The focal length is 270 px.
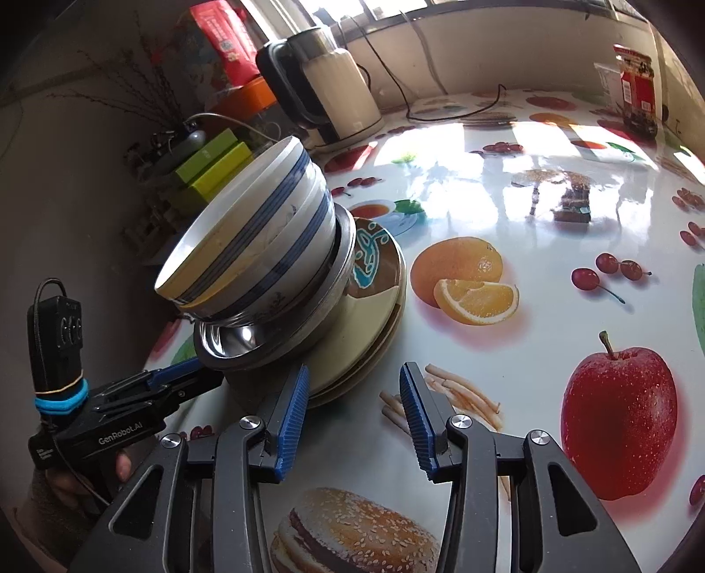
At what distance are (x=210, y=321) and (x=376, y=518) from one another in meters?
0.129

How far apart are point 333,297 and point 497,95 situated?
1.775 ft

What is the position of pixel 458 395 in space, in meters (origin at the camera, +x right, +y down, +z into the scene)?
(0.055, 0.050, 0.127)

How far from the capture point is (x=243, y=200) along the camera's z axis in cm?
8.8

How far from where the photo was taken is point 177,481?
0.050m

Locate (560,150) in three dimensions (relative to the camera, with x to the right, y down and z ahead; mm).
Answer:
(229, -165, 198)

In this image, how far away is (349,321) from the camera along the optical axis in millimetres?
146

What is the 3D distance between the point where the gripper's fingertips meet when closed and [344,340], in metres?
0.019

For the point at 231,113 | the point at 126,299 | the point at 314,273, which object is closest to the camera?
the point at 314,273

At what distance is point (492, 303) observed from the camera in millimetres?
148

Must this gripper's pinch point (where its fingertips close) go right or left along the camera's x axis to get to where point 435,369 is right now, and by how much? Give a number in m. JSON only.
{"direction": "right", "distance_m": 0.045}

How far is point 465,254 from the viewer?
0.178 meters

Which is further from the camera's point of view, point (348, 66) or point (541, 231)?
point (348, 66)

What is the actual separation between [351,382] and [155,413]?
12.0 centimetres

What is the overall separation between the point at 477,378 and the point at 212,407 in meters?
0.206

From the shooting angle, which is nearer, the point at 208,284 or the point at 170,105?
the point at 208,284

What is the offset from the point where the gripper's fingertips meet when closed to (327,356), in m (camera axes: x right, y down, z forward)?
(-0.014, -0.007, 0.008)

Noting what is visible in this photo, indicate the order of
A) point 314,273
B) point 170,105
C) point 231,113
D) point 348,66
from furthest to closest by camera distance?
1. point 170,105
2. point 231,113
3. point 348,66
4. point 314,273

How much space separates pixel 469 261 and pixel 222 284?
0.153 meters

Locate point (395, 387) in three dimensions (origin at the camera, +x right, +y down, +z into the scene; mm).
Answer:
(25, 50, 146)

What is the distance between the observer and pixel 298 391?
0.100 metres

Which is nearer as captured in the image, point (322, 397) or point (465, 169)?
point (322, 397)

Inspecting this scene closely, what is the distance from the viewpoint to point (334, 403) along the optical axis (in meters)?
0.156

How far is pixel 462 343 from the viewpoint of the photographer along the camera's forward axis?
143 mm

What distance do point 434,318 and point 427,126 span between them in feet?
1.146

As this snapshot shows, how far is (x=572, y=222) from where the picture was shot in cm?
14.9

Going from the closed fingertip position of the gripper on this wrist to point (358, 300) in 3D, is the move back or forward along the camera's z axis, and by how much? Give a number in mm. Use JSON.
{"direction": "forward", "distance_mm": 25}
